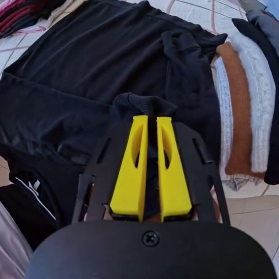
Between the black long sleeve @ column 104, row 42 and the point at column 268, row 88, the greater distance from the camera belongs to the black long sleeve @ column 104, row 42.
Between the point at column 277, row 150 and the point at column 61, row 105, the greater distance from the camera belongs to the point at column 61, row 105.
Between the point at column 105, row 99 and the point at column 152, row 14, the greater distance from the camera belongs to the point at column 152, row 14.
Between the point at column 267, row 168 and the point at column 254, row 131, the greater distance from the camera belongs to the point at column 254, row 131.
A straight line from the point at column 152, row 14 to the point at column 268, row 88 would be 54.5 centimeters long.
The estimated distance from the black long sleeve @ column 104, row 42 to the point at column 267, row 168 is 58.9 centimeters.
